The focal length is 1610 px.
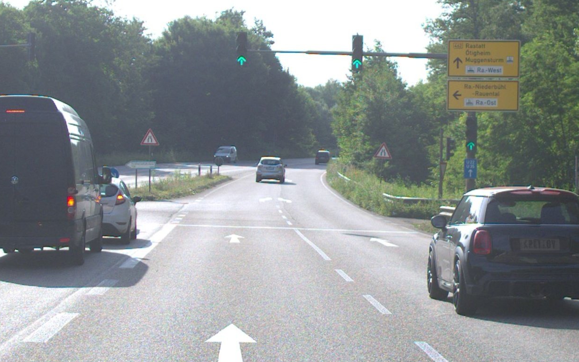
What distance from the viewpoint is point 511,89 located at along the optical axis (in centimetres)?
5137

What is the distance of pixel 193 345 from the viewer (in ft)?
48.1

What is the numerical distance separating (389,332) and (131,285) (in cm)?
728

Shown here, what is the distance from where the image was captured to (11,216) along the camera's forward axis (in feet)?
85.0

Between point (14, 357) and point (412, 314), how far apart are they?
6.14 m

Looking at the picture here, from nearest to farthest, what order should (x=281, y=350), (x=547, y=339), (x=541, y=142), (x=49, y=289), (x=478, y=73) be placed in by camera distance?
(x=281, y=350)
(x=547, y=339)
(x=49, y=289)
(x=478, y=73)
(x=541, y=142)

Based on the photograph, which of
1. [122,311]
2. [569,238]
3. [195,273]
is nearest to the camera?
[569,238]

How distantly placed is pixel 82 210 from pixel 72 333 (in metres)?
10.6

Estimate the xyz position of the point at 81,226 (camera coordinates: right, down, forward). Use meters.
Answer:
(-3.37, 0.73, 26.06)

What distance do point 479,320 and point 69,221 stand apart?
1022cm

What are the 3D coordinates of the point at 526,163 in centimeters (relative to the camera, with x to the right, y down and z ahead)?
(1137, -83, 7768)

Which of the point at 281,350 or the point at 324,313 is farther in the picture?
the point at 324,313

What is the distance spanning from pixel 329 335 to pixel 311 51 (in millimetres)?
36596

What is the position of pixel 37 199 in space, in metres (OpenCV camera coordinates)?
(-4.07, 0.29, 26.04)

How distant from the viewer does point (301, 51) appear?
170ft

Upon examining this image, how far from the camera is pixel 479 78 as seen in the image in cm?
5159

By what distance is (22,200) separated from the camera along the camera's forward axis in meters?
26.0

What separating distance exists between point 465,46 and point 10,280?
30.4 metres

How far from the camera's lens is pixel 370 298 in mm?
20474

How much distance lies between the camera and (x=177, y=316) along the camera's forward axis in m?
17.6

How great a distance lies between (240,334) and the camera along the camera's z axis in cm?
1566

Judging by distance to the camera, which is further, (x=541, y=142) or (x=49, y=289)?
(x=541, y=142)
